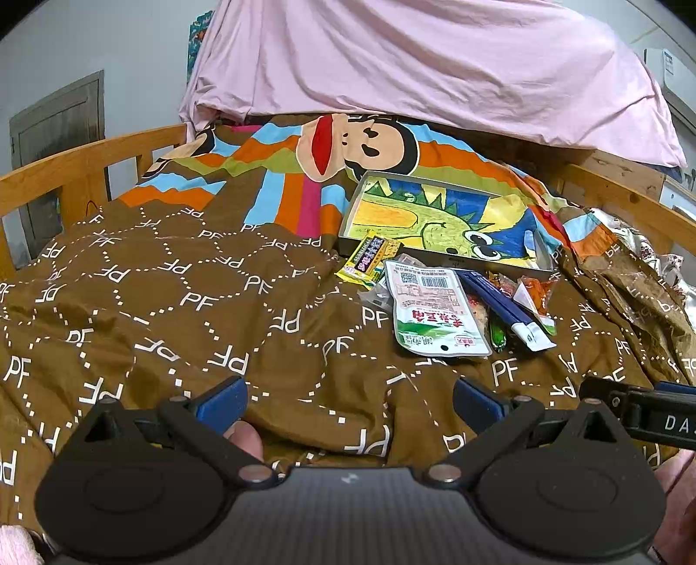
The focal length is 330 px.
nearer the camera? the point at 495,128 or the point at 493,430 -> the point at 493,430
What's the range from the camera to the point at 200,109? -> 70.4 centimetres
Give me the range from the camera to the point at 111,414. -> 7.1 centimetres
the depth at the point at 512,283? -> 43.4 centimetres
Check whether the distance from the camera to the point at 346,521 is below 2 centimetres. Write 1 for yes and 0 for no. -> 0
